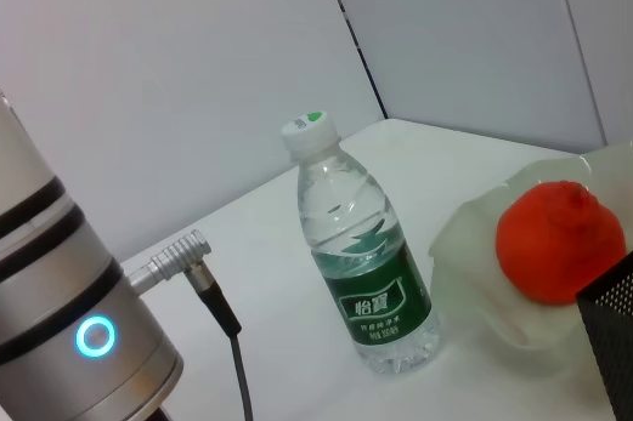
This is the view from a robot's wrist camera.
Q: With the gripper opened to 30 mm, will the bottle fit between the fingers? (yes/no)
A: No
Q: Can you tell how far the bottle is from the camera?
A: I'd say 450 mm.
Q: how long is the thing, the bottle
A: Roughly 178 mm.
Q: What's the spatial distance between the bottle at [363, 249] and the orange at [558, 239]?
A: Best guess: 125 mm.
